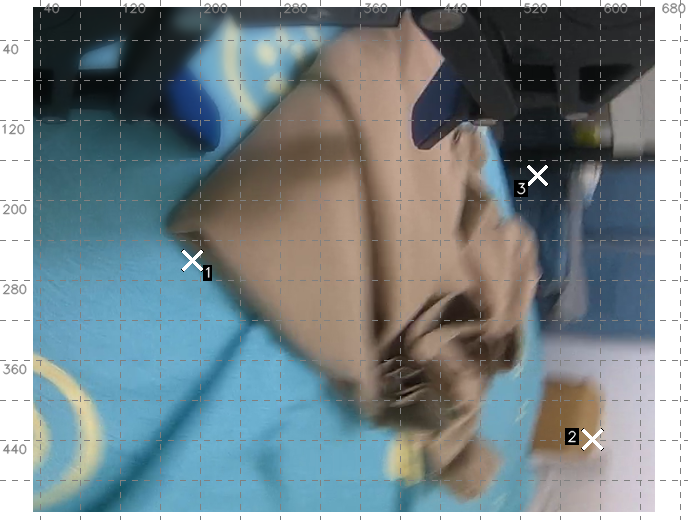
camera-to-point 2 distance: 931 mm
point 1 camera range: 160 mm
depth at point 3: 1139 mm
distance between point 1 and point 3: 1192 mm
